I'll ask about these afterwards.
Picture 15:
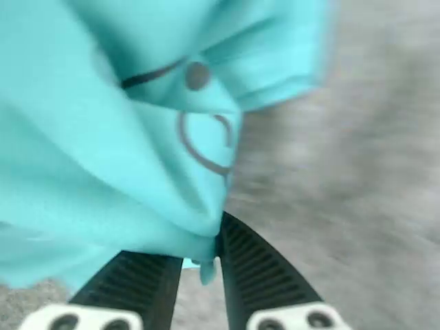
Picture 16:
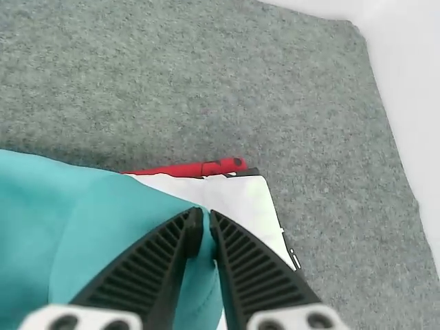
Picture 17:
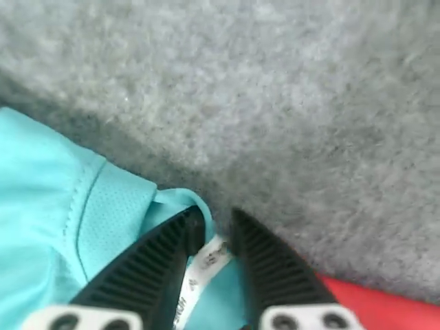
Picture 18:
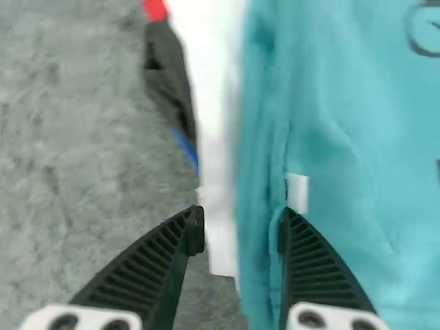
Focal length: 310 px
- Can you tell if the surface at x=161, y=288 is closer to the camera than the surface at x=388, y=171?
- yep
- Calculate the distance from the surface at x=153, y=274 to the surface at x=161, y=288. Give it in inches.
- approx. 0.2 inches
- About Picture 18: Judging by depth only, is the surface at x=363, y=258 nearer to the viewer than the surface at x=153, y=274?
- nope
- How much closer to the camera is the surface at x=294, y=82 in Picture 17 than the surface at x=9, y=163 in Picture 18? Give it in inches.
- 3.1 inches
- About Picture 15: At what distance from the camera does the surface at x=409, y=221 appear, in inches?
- approx. 6.8 inches
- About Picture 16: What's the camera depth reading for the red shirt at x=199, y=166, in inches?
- approx. 12.0 inches
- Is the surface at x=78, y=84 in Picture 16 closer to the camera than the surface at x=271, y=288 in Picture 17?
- nope
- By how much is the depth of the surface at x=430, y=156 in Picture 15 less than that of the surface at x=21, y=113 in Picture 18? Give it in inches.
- 1.6 inches
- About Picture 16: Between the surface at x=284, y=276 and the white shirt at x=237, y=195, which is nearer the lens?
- the surface at x=284, y=276
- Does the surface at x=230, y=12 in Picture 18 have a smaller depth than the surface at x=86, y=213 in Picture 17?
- nope
